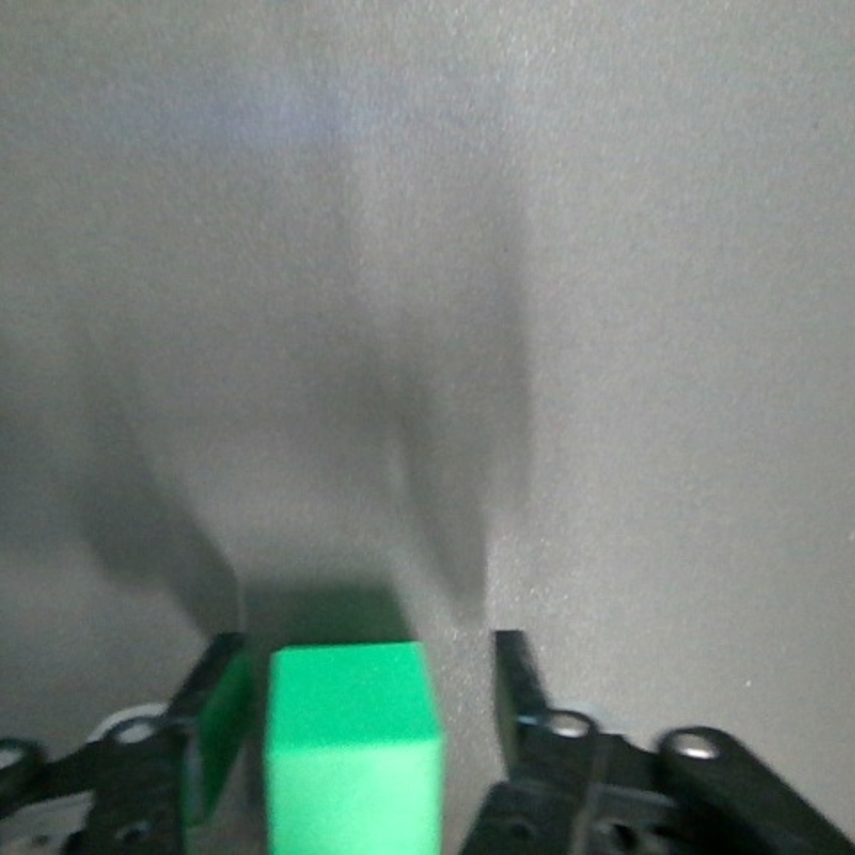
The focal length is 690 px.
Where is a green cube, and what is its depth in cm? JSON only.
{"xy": [350, 732], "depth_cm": 13.2}
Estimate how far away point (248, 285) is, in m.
0.15
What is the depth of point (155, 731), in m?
0.12
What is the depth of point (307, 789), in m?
0.13
